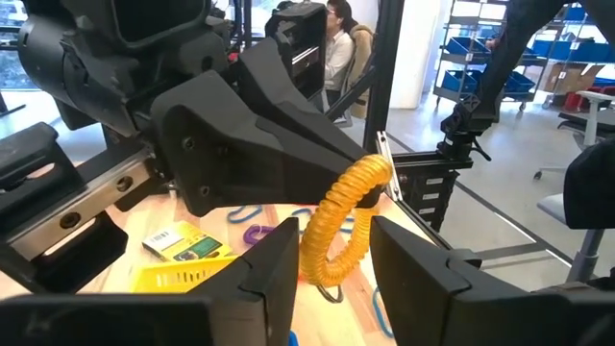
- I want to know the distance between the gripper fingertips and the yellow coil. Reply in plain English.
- Close to 0.9in.
